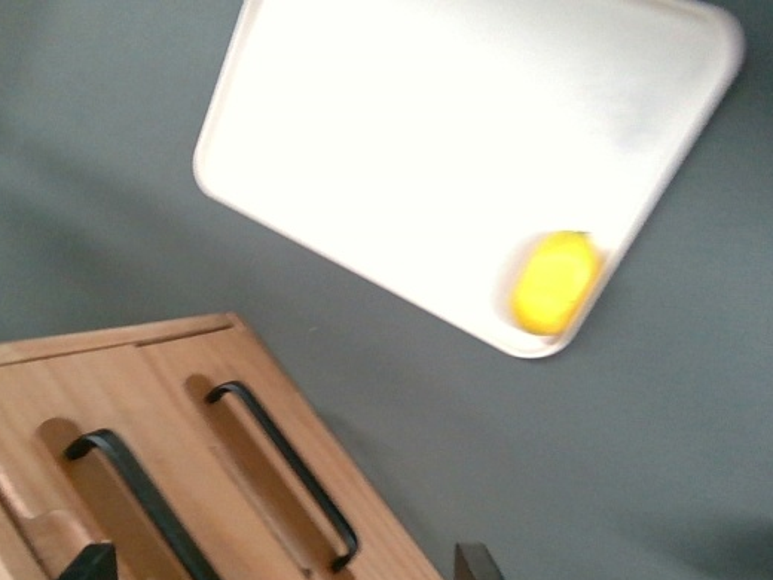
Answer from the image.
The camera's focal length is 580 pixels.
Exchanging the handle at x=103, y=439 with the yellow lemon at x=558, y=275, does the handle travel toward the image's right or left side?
Right.

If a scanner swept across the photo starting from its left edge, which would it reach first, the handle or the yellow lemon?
The handle.

